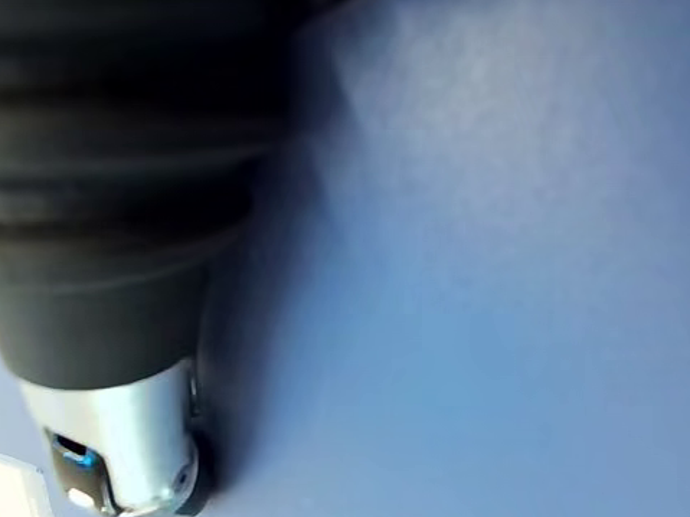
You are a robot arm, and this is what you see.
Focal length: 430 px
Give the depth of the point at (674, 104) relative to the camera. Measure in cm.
5.8 cm
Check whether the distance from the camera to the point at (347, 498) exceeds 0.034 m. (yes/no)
yes
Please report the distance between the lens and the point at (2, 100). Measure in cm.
5.3 cm
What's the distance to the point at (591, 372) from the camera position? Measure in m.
0.063 m
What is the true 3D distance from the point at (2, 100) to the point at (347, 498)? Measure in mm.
83 mm
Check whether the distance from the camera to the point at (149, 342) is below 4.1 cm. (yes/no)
no
